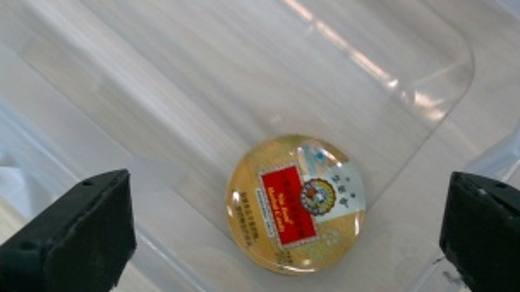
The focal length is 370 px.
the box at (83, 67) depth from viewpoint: 0.216 m
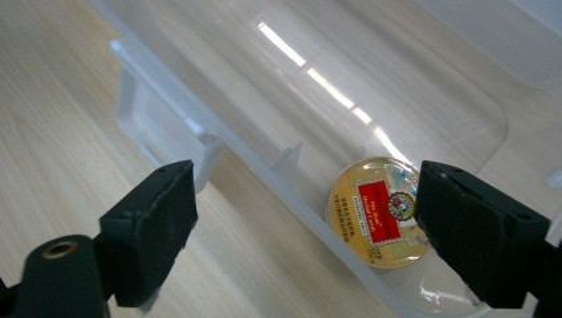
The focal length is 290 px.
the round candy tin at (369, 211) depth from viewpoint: 0.178 m
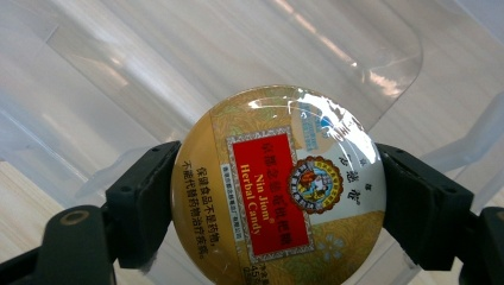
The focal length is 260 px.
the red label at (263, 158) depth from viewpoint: 0.072 m
